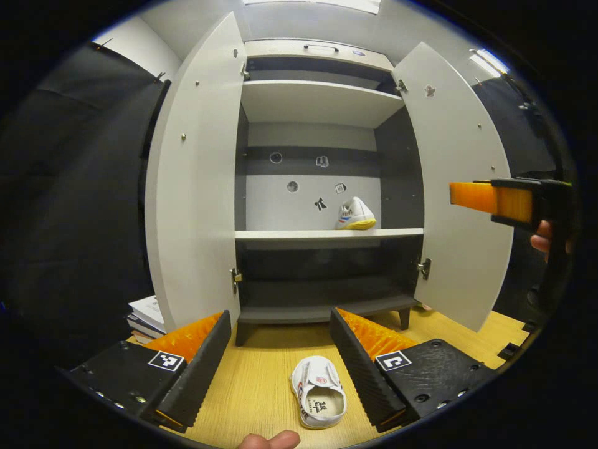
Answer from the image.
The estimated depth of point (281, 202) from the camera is 70.7cm.
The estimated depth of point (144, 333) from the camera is 32.2cm.
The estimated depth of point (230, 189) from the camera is 39.2cm.
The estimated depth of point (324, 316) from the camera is 38.5cm.
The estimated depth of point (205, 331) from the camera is 10.6cm.
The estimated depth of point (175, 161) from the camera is 17.0cm.
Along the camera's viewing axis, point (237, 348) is 38.9cm out.
